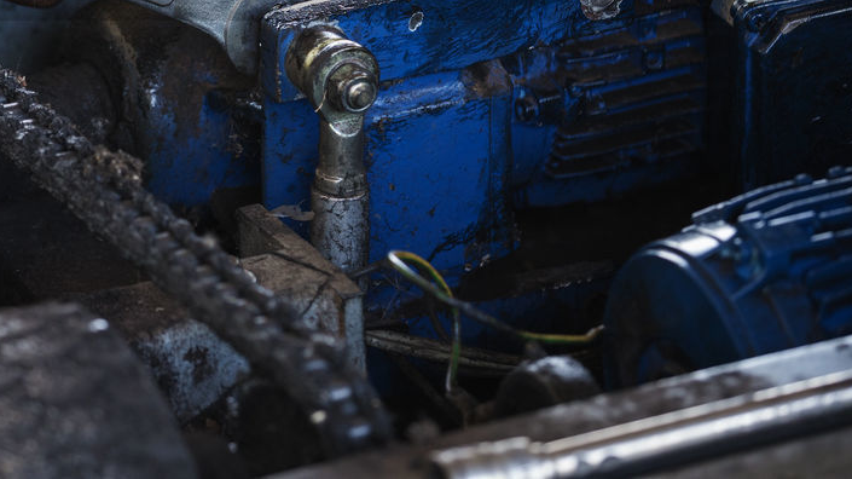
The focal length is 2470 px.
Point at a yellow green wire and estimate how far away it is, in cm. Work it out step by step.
Pixel: (469, 309)
Endpoints: (387, 261), (592, 341)
Span in the image = √((592 - 387)² + (341 - 261)²) = 220 px
Actual span ≈ 11.1 cm
Depth = focal length · actual span / span in the image = 2470 · 11.1 / 220 = 124.6 cm
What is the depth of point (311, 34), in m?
1.289
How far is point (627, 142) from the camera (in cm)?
146.4
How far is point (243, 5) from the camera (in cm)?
135.5
